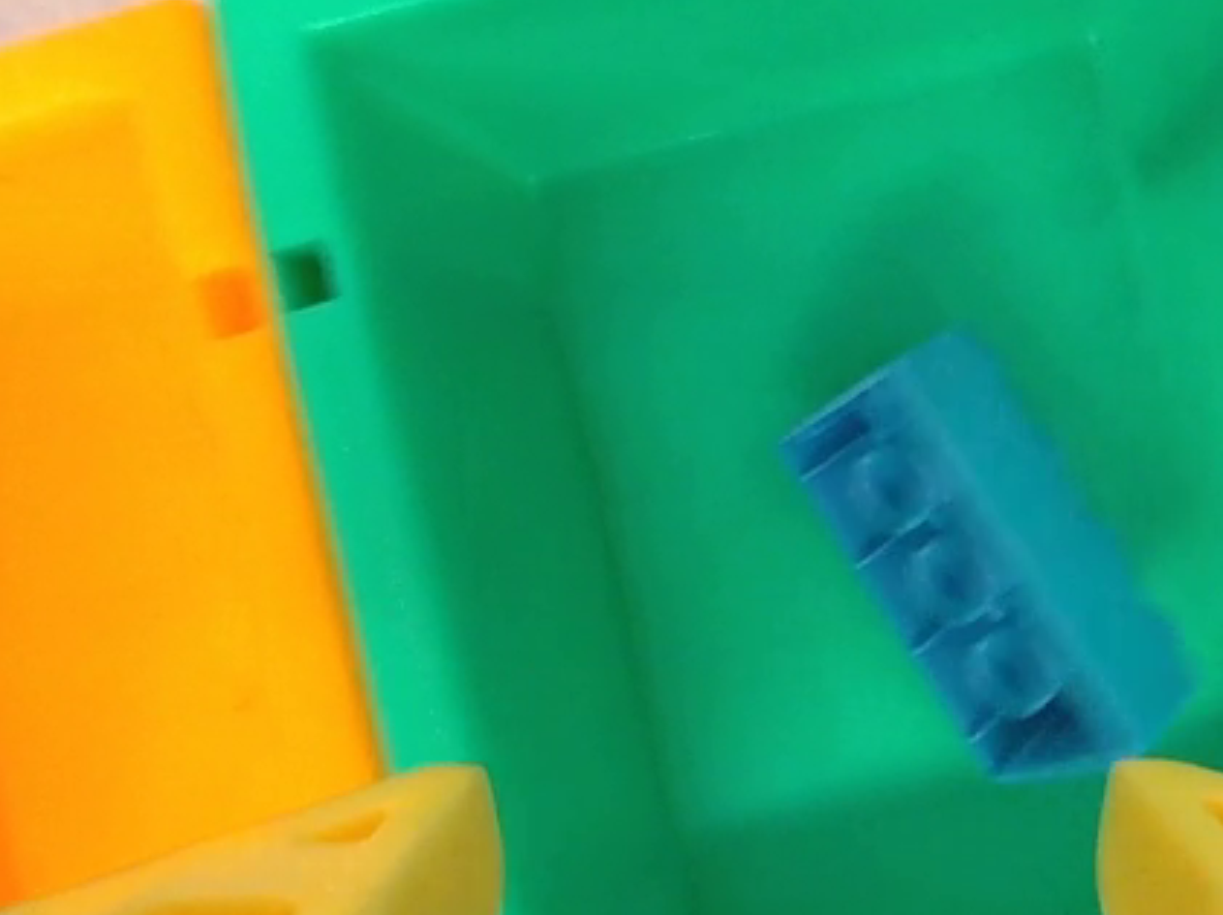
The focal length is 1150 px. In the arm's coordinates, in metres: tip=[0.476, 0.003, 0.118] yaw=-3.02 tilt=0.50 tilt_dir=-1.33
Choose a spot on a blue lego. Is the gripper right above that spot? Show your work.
Blue lego: pixel (954, 506)
Going straight down, the gripper lands at: (830, 623)
Offset right in the picture ≈ 0.019 m
Offset up in the picture ≈ 0.021 m
Picture right, in the arm's axes = (cos(yaw), sin(yaw)) = (cos(-3.02), sin(-3.02)) = (-0.993, -0.121)
Picture up, in the arm's axes = (-sin(yaw), cos(yaw)) = (0.121, -0.993)
Move = offset right * picture right + offset up * picture up = 0.019 * (-0.993, -0.121) + 0.021 * (0.121, -0.993) = (-0.016, -0.023) m
Goal = tip + move = (0.476, 0.003) + (-0.016, -0.023) = (0.460, -0.020) m
Distance to move = sqrt((-0.016)^2 + (-0.023)^2) = 0.028 m
Lined up (within 0.02 m)? 0.028 >= 0.02, so no
